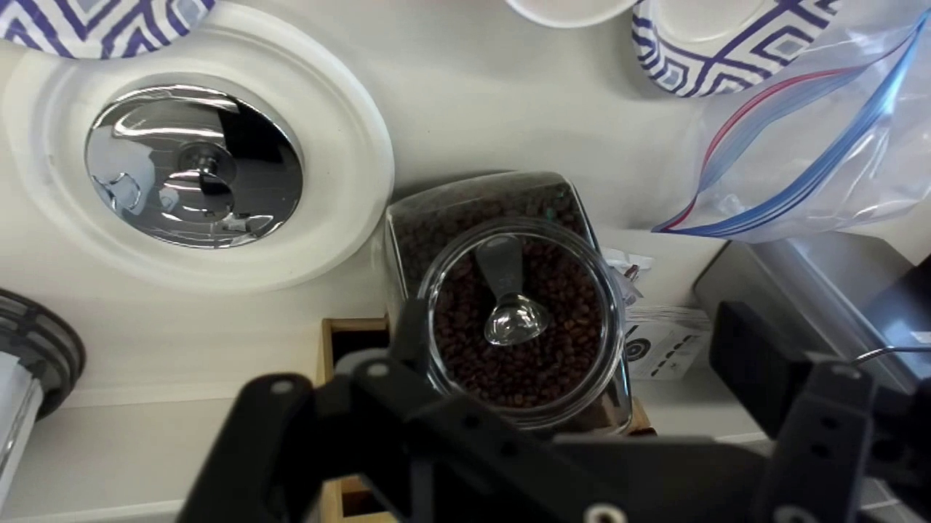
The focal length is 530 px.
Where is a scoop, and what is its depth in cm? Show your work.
Position in the image: (518, 320)
Edge pixels: (484, 242), (524, 341)
Span in pixels = √((524 - 484)² + (341 - 242)²) = 107 px
Real span ≈ 6.5 cm
Distance from the camera = focal length · real span / span in pixels = 530 · 6.5 / 107 = 32.2 cm
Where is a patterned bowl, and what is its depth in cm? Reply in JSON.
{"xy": [716, 44], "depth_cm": 38.5}
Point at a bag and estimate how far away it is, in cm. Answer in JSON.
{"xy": [812, 142], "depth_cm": 37.4}
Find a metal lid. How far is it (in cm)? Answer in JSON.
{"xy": [192, 158], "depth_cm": 34.4}
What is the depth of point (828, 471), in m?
0.079
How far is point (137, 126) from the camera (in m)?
0.323
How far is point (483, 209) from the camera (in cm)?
35.2
